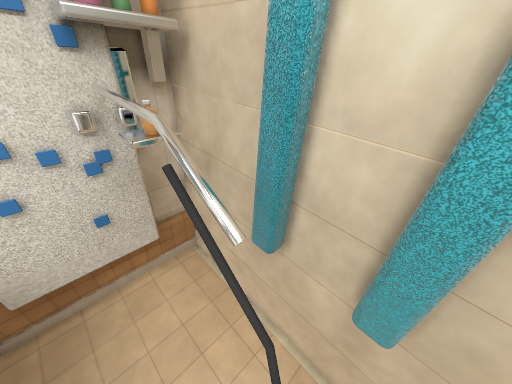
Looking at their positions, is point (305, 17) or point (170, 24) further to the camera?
point (170, 24)

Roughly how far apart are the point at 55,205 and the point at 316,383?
4.869ft

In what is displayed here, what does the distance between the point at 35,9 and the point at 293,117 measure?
872 millimetres

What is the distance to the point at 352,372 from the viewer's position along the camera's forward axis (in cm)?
90.9

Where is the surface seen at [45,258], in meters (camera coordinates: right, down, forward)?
(-0.968, 0.306, 0.962)

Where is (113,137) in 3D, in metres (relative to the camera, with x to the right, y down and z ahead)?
(-0.645, -0.247, 0.946)

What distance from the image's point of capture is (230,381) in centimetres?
103.5

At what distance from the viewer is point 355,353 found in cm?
85.3

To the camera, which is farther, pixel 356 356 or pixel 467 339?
pixel 356 356

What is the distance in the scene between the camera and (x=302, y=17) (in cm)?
45.4

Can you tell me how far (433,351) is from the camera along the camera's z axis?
61.2 centimetres

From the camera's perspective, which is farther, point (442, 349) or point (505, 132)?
point (442, 349)

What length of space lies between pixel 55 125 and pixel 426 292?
1282mm

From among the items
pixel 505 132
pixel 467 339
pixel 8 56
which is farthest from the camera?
pixel 8 56

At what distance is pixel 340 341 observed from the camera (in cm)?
89.3

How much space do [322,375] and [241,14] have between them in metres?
1.623

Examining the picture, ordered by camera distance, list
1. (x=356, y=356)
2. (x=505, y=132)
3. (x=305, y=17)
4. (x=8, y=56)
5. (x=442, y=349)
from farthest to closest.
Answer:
(x=356, y=356), (x=8, y=56), (x=442, y=349), (x=305, y=17), (x=505, y=132)

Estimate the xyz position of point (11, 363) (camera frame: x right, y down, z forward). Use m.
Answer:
(-1.213, 0.851, 1.038)

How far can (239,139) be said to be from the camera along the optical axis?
2.934ft

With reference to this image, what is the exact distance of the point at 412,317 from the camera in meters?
0.516

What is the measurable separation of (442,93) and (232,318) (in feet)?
4.582

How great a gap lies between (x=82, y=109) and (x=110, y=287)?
1.103 m

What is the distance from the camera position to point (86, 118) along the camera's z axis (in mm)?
827
